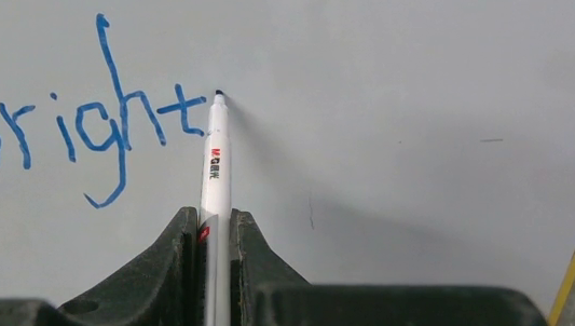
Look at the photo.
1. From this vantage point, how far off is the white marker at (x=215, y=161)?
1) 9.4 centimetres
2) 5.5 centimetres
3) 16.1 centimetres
3)
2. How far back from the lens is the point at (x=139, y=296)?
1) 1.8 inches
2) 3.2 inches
2)
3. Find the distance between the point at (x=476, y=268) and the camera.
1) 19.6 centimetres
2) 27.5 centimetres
2)
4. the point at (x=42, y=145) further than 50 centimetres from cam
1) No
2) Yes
1)
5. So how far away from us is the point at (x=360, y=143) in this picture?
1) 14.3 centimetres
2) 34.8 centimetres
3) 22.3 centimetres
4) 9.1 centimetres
3)
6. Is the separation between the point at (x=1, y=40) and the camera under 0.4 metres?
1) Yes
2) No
1)
